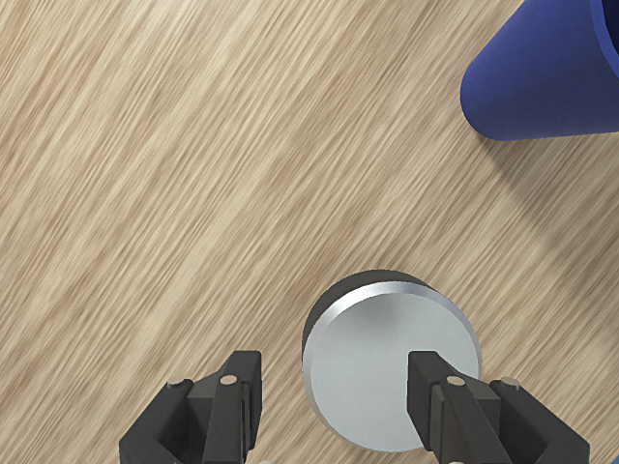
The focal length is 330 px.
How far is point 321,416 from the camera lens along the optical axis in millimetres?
155

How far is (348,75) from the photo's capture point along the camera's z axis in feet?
0.56

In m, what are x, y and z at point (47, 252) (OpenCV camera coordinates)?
(-0.145, 0.012, 0.177)

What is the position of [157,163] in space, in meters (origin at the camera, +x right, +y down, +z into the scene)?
(-0.082, -0.037, 0.174)

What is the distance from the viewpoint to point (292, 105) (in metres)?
0.17

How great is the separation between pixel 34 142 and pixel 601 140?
0.30 meters

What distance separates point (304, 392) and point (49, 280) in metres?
0.16

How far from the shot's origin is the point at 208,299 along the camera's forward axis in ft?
0.60

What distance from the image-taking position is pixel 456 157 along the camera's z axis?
0.584 ft

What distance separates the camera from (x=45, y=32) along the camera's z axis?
0.17m

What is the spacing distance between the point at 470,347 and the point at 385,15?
168mm

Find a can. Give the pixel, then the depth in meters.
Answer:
(374, 352), 0.151 meters

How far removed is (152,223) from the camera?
0.582 feet

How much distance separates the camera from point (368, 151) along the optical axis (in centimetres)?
17.6

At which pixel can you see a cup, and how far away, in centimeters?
(582,72), 9.5 centimeters

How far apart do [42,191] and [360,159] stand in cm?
17.3
